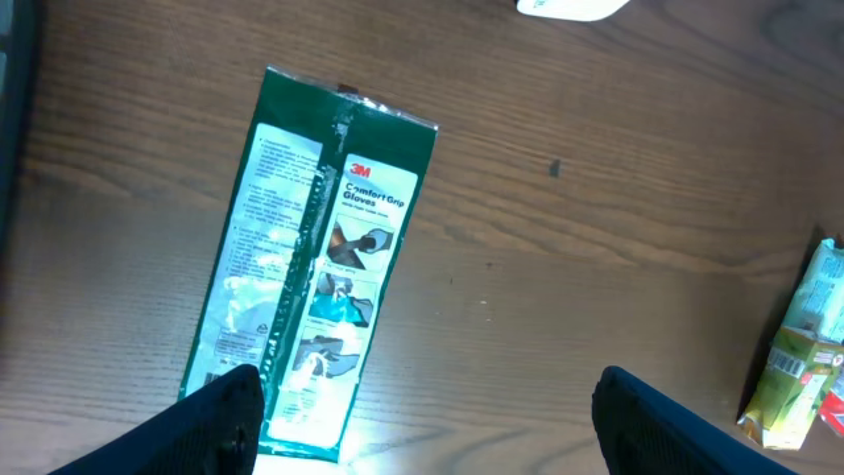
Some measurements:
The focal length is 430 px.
Determine the axial distance between the fingertips and the green pack at 338,151. (in cm) No need to be exact.
Answer:
About 26cm
Would the gripper have to move left or right to meet the green pack at 338,151?
Answer:
Left
